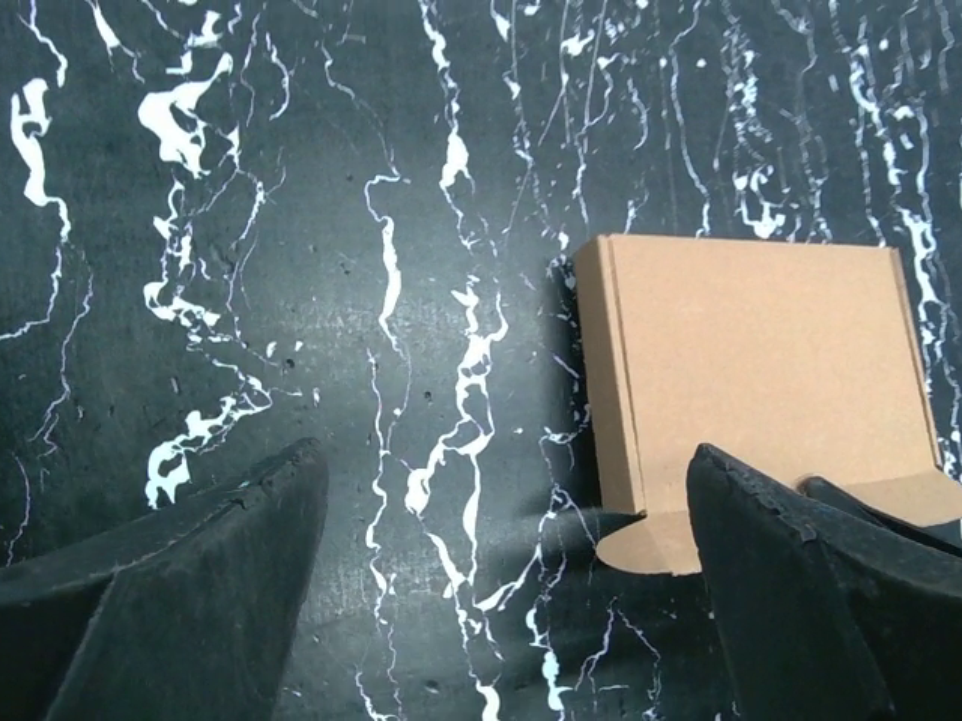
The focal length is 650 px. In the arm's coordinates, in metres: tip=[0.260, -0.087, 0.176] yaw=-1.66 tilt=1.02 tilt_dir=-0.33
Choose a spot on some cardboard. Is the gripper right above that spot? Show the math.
Cardboard: pixel (750, 337)
Going straight down, the gripper lands at: (383, 436)
Offset right in the image ≈ 0.174 m
Offset up in the image ≈ 0.051 m
Image right, in the arm's axes = (cos(yaw), sin(yaw)) = (cos(-1.66), sin(-1.66)) = (-0.089, -0.996)
Image up, in the arm's axes = (-sin(yaw), cos(yaw)) = (0.996, -0.089)
Move = offset right × image right + offset up × image up = 0.174 × (-0.089, -0.996) + 0.051 × (0.996, -0.089) = (0.035, -0.178) m
New position = tip + move = (0.260, -0.087) + (0.035, -0.178) = (0.295, -0.265) m
Length of the move = √(0.035² + (-0.178)²) = 0.181 m
Lined up (within 0.02 m)? 0.181 ≥ 0.02, so no
